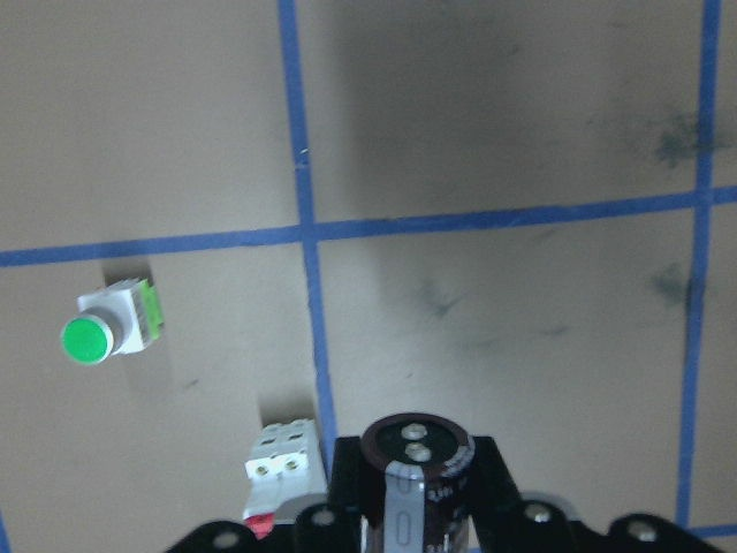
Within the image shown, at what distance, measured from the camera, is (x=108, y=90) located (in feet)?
0.933

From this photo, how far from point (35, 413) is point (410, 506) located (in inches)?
11.58

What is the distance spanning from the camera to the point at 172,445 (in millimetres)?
334

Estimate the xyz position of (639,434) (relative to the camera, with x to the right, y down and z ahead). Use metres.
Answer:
(0.173, 0.101, 0.344)

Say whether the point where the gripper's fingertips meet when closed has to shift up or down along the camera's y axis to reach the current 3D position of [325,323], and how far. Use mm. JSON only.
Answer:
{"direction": "up", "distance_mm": 31}

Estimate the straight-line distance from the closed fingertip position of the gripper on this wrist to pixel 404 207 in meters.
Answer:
0.174

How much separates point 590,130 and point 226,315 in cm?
23.3

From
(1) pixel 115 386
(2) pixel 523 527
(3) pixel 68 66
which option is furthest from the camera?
(1) pixel 115 386

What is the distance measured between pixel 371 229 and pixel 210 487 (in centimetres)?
19.5

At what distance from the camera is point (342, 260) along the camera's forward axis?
311 millimetres

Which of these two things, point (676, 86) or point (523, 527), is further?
point (676, 86)

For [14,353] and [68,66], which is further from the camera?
[14,353]

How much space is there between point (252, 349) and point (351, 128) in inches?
5.58

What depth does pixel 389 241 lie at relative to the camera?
30.9 cm

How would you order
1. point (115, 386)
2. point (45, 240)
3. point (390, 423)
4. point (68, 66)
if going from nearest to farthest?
1. point (390, 423)
2. point (68, 66)
3. point (45, 240)
4. point (115, 386)

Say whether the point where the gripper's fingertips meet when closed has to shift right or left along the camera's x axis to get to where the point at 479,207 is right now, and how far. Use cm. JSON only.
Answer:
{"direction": "right", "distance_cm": 4.9}

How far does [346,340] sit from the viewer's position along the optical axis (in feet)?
1.057

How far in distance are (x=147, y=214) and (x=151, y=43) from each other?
0.091 meters

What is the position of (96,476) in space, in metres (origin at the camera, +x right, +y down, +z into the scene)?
(-0.175, 0.125, 0.338)

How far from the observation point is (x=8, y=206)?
296 millimetres

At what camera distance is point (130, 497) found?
0.342m

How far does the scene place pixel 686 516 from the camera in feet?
1.181

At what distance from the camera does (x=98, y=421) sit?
32.9cm

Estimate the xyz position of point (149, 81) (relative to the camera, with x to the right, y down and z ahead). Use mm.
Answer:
(-118, -105, 284)

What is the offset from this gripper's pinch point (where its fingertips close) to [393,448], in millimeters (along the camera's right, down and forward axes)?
(-7, -13, -22)

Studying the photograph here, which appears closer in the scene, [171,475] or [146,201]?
[146,201]

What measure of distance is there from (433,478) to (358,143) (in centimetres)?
21.0
